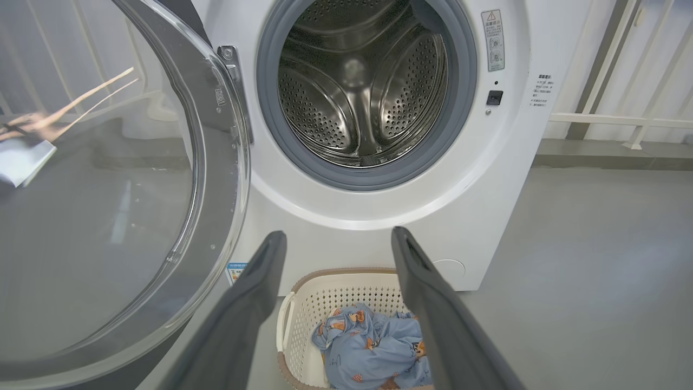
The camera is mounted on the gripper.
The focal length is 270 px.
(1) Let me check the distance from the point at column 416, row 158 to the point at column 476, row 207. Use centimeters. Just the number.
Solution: 14.8
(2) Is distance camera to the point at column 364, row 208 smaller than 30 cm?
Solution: No.
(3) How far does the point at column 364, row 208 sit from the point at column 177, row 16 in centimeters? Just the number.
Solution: 37.4
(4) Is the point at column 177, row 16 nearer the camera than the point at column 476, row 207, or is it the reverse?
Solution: point at column 177, row 16
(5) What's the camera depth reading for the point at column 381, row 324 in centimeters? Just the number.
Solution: 47.0
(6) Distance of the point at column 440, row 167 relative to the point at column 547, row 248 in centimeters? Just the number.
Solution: 56.5
